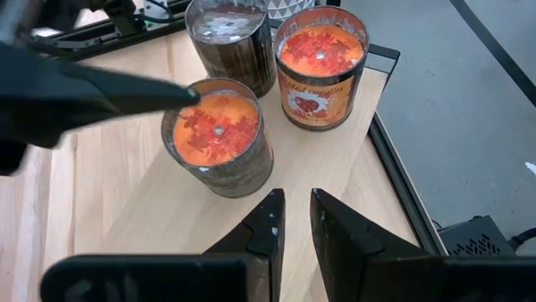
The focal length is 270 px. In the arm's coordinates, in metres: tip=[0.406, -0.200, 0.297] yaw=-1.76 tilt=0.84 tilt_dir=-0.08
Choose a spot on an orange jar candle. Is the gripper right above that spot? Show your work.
Orange jar candle: at (213, 132)
Spot straight below the gripper: (301, 249)
Error right in the picture ≈ -0.059 m
Error up in the picture ≈ 0.070 m
Picture right, in the arm's axes = (cos(yaw), sin(yaw)) = (cos(-1.76), sin(-1.76)) = (-0.188, -0.982)
Picture up, in the arm's axes = (-sin(yaw), cos(yaw)) = (0.982, -0.188)
Move = error right × picture right + error up × picture up = -0.059 × (-0.188, -0.982) + 0.070 × (0.982, -0.188) = (0.080, 0.045) m
Target = tip + move = (0.406, -0.200) + (0.080, 0.045) = (0.486, -0.155) m
Distance to move = √(0.080² + 0.045²) = 0.092 m
Lined up (within 0.02 m)? 0.092 ≥ 0.02, so no
